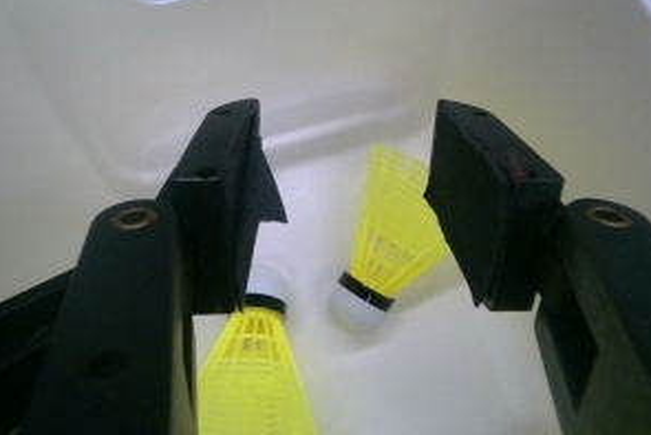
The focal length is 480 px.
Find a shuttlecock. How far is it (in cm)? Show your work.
Location: (402, 246)
Edge pixels: (357, 235), (440, 258)
Apparent size = sqrt((440 - 357)^2 + (258 - 235)^2) = 86 px
Physical size ≈ 3.7 cm
Depth = focal length * physical size / apparent size = 480 * 3.7 / 86 = 20.7 cm
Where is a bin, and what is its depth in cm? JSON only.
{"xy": [47, 80], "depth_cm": 18.0}
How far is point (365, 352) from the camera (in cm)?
22.6
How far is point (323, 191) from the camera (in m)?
0.251
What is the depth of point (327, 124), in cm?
26.4
